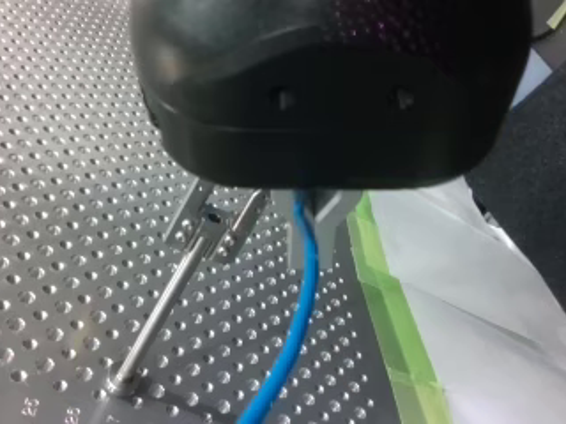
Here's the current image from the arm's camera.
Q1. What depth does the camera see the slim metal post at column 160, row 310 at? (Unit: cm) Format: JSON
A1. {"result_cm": 25.1}

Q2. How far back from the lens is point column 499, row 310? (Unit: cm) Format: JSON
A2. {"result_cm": 59.0}

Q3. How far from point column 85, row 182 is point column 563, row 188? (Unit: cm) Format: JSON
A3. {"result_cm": 66.7}

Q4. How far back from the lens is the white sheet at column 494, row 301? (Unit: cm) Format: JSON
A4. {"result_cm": 60.0}

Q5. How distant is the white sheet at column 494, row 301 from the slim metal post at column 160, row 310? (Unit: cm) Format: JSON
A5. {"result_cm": 45.8}

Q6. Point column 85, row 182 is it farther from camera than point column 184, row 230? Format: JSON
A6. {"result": true}

